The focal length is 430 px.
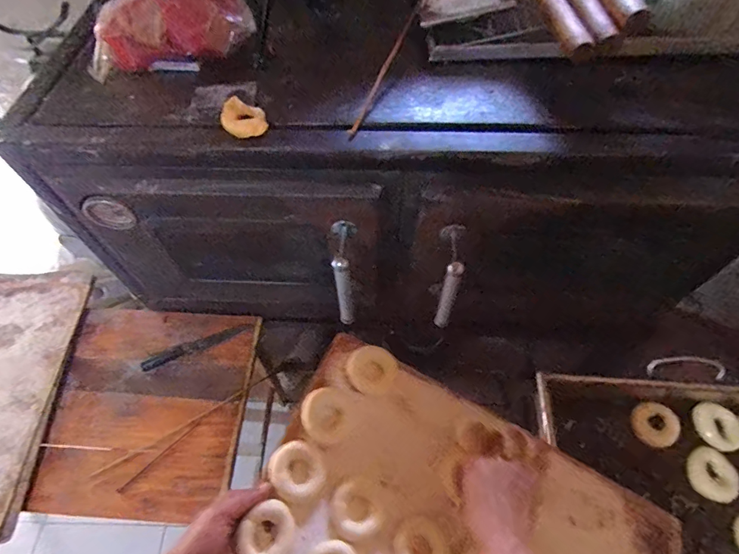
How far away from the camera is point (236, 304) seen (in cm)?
98.0

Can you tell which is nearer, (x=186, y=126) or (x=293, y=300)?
(x=186, y=126)

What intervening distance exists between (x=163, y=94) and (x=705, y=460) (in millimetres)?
1074

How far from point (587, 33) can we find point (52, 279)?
3.900 feet

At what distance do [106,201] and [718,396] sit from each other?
3.482ft

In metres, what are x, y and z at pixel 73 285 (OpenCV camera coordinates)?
(-0.698, 0.019, 1.000)

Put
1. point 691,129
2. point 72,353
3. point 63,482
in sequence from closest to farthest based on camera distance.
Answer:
point 691,129 < point 63,482 < point 72,353

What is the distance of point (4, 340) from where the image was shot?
93.4 cm

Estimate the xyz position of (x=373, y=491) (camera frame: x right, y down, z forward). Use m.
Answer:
(0.005, 0.274, 0.554)

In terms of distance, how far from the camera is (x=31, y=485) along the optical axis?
814 mm

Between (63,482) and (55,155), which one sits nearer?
(55,155)

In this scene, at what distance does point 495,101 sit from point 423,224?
21.5 centimetres

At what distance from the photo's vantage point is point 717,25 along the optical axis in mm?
692

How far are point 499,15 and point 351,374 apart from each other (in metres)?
0.63

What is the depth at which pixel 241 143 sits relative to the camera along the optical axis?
601mm

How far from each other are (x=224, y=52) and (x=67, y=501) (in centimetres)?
88.4

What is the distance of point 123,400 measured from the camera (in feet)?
3.06

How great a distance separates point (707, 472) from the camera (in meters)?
0.71

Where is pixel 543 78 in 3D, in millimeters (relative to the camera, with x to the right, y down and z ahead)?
(258, -296, 638)

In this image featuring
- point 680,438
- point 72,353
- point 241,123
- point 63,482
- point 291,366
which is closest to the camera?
point 241,123

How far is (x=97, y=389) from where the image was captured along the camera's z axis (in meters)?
0.93

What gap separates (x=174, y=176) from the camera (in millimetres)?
637

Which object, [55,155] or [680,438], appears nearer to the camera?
[55,155]
